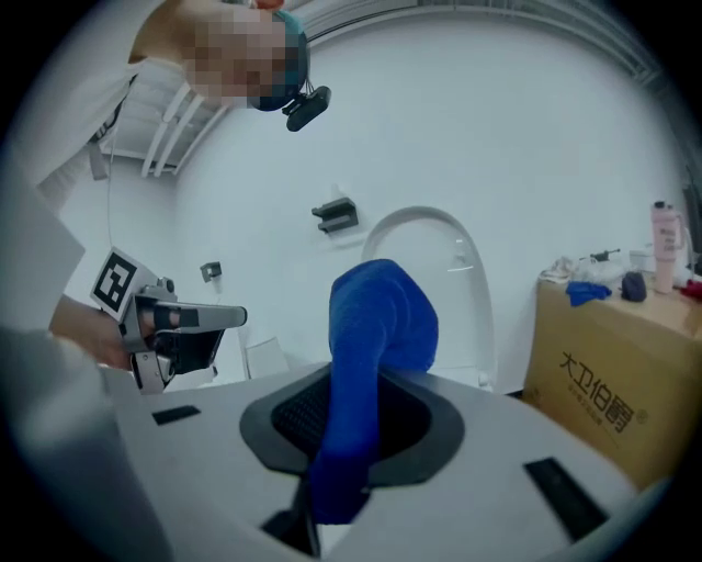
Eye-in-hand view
The depth of the spot at pixel (282, 280) is 894 mm.
The distance between the lens and the spot at pixel (227, 189) is 969 mm.
The distance from the camera to the spot at pixel (399, 188) is 611 mm.
The distance from the camera to the spot at pixel (456, 146) is 496 mm.
The depth at the spot at pixel (364, 191) is 662 mm.
The spot at pixel (488, 388) has a depth from the camera of 335 mm.
